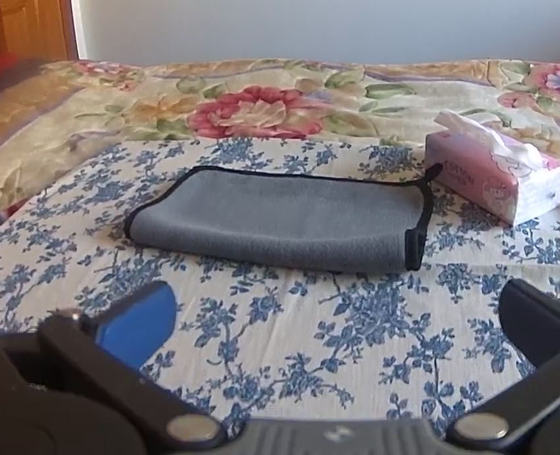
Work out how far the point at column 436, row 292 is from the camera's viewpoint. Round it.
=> Approximately 40 centimeters.
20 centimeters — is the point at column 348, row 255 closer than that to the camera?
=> No.
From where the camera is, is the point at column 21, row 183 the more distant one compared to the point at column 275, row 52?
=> No.
